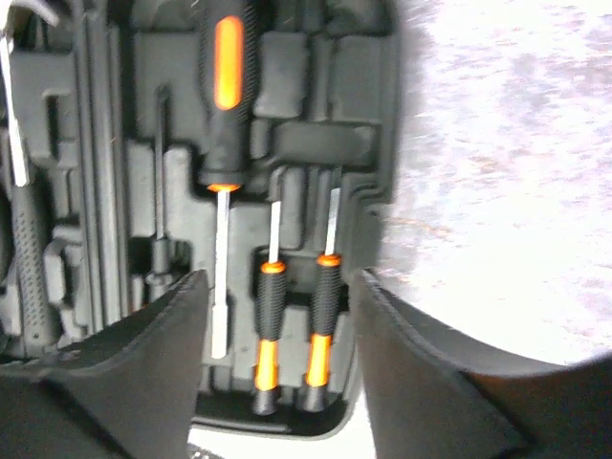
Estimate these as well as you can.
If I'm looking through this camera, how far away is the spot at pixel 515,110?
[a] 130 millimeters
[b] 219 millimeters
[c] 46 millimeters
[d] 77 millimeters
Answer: b
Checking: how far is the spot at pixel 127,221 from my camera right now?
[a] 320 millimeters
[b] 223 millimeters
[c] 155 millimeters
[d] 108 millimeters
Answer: b
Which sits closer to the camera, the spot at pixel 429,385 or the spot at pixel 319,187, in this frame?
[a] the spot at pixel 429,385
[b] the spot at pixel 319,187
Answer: a
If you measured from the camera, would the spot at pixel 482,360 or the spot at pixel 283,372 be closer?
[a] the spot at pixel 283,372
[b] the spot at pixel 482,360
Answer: b
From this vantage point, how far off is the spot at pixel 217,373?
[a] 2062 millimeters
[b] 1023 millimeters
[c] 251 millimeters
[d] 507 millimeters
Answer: c
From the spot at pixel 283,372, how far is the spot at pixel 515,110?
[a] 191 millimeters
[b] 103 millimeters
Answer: a
